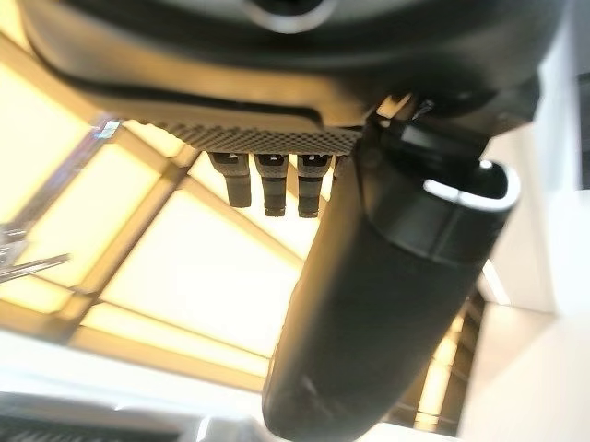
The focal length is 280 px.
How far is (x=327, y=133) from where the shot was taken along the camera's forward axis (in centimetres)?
7.0

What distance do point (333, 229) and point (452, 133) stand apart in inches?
1.21

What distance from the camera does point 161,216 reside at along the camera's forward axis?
521 millimetres

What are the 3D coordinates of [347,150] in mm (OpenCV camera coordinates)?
(11, -23, 80)

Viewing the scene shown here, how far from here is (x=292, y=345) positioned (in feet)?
0.26

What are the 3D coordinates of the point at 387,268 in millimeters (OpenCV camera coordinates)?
(17, 7, 59)

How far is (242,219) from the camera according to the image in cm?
64.3

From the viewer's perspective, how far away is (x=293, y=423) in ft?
0.28

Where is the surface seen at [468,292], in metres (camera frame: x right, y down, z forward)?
(0.034, 0.013, 0.061)

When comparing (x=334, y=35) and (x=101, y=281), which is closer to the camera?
(x=334, y=35)

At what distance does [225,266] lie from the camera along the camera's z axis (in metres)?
0.62

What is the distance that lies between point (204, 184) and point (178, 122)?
1.782ft

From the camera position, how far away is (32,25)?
43mm

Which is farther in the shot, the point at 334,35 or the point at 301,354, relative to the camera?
the point at 301,354

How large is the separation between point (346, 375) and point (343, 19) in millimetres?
76

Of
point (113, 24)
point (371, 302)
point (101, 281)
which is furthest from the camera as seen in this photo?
point (101, 281)

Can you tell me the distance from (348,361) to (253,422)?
0.49 meters

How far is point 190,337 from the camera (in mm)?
583

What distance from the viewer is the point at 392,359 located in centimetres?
7.0

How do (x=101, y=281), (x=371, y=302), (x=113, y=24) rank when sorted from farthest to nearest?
1. (x=101, y=281)
2. (x=371, y=302)
3. (x=113, y=24)
